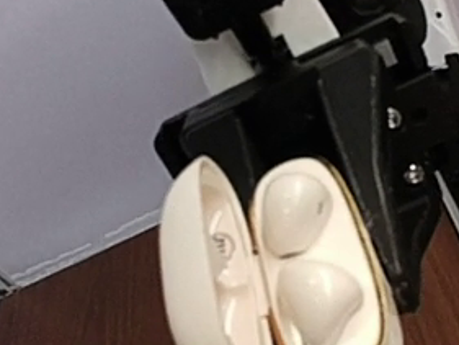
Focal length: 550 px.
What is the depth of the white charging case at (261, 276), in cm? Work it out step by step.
Actual span ≈ 4.2 cm
Edge pixels: (161, 275), (384, 278)
Span in pixels = √((384 − 161)² + (278 − 275)²) = 223 px
Distance from the camera = focal length × actual span / span in pixels = 550 × 4.2 / 223 = 10.4 cm
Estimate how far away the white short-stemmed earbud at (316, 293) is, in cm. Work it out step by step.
Actual span ≈ 1.3 cm
Edge pixels: (296, 326), (334, 265)
Span in pixels = √((334 − 296)² + (326 − 265)²) = 72 px
Distance from the camera = focal length × actual span / span in pixels = 550 × 1.3 / 72 = 9.9 cm
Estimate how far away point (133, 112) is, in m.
0.715
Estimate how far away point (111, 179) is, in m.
0.778
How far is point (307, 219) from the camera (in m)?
0.109
